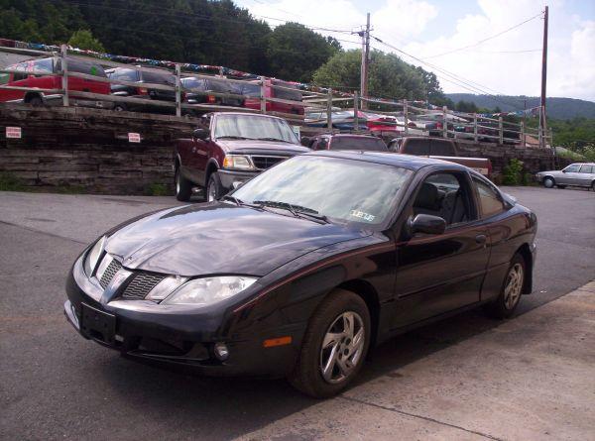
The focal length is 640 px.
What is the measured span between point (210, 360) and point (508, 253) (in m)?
3.39

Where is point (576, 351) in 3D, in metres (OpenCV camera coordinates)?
(2.28, 1.07, 5.25)

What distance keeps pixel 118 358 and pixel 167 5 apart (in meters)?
71.2

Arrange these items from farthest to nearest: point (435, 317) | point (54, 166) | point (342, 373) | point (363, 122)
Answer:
point (363, 122)
point (54, 166)
point (435, 317)
point (342, 373)

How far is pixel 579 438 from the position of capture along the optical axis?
3586mm

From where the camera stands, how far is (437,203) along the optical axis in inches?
205

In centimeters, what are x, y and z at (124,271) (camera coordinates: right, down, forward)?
(-100, 29, 373)

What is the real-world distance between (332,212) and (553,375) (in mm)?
1968

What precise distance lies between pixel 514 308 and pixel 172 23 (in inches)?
2710

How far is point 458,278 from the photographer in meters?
5.04

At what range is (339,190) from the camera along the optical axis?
4.81 m

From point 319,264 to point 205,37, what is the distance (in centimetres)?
7529

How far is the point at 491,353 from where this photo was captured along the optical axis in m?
5.06

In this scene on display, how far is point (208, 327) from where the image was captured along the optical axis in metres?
3.36

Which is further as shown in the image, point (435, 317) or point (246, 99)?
point (246, 99)

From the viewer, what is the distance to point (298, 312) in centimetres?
363

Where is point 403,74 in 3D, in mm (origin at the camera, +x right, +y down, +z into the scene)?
(11664, -16100, 71125)

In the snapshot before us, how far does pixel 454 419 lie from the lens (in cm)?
370

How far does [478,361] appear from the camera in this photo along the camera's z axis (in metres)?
4.84

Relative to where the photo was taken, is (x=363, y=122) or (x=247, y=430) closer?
(x=247, y=430)

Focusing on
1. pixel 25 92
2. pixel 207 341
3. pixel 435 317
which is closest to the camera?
pixel 207 341

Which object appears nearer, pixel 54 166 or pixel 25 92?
pixel 54 166

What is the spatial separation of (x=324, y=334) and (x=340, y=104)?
4892cm
